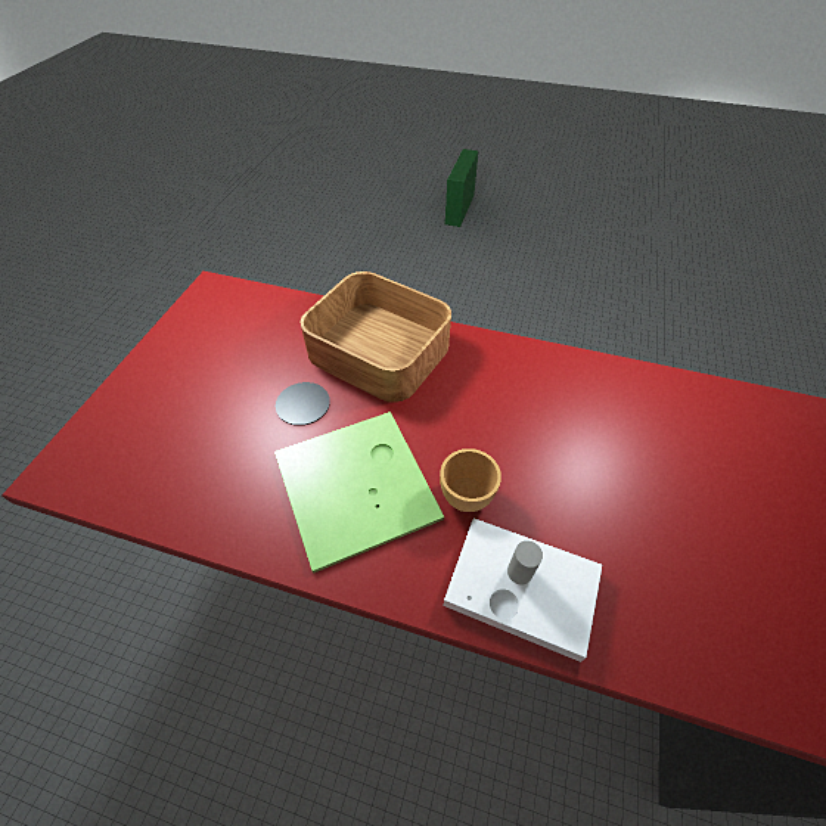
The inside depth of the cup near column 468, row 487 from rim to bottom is 58 millimeters.
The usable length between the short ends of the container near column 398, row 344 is 225 millimeters.
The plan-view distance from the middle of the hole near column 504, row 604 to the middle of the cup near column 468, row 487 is 177 millimeters.
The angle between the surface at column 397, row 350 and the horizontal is 0°.
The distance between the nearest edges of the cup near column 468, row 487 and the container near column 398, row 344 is 173 millimeters.
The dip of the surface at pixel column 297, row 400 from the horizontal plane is 0°.
